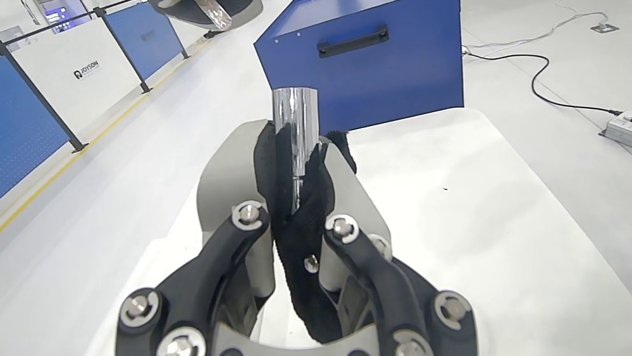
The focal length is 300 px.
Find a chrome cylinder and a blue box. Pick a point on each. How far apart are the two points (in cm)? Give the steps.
Chrome cylinder: pixel (293, 120), depth ~ 12.4 cm
Blue box: pixel (366, 59), depth ~ 61.7 cm
Difference in the image plane ~ 22.5 cm
Depth difference = 61.7 - 12.4 = 49.3 cm
Straight-line distance = sqrt(difference in the image plane**2 + depth difference**2) = sqrt(22.5**2 + 49.3**2) = 54.2 cm
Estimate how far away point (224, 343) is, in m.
0.063
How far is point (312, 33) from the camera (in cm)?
61.1
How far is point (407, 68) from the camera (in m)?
0.617
